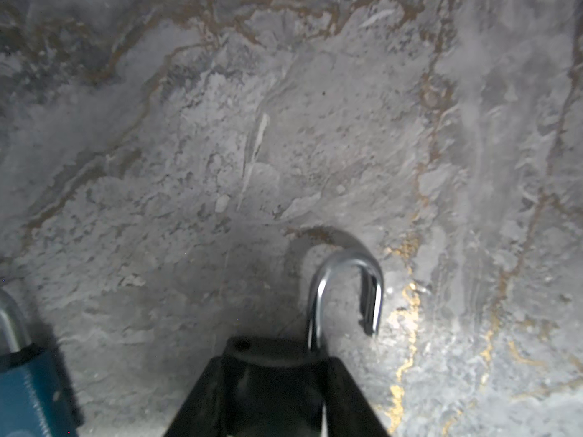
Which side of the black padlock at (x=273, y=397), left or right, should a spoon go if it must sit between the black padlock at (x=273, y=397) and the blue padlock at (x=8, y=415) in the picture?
Left.
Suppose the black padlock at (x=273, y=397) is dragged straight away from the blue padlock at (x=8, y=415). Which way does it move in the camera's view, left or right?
Right.
